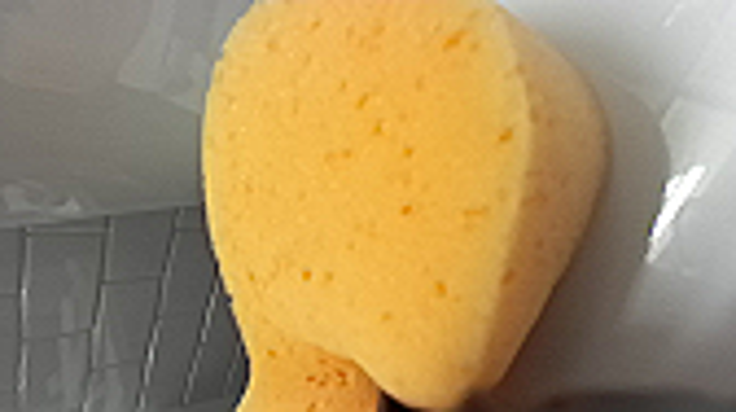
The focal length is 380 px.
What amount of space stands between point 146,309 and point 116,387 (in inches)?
6.37

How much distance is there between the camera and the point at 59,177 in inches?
10.55

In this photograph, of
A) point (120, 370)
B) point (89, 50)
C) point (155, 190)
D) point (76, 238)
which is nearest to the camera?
point (89, 50)

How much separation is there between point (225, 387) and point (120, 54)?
730 mm

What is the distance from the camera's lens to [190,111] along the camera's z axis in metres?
0.283

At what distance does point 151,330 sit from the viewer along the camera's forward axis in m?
0.608

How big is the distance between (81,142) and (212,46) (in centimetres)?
11.0

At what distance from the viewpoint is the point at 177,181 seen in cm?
32.3

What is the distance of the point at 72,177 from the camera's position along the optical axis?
273 millimetres

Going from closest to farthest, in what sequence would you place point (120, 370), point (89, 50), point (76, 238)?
point (89, 50), point (76, 238), point (120, 370)

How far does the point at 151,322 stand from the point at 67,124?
44.6 cm

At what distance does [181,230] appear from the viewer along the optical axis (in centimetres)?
55.5

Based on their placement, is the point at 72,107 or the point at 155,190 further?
the point at 155,190

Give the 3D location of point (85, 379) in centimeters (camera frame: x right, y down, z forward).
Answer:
(-41.5, 25.9, 57.9)

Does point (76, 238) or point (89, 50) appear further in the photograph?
point (76, 238)

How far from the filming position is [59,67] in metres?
0.224

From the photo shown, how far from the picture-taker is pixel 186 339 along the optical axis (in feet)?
2.169

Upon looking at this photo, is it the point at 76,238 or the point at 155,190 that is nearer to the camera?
the point at 155,190

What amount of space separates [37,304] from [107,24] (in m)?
0.431

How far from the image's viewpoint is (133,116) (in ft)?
0.865

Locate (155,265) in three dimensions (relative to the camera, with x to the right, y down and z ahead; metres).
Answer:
(-0.295, 0.081, 0.557)

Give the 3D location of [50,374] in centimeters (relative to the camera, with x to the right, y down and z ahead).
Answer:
(-43.7, 23.5, 54.0)
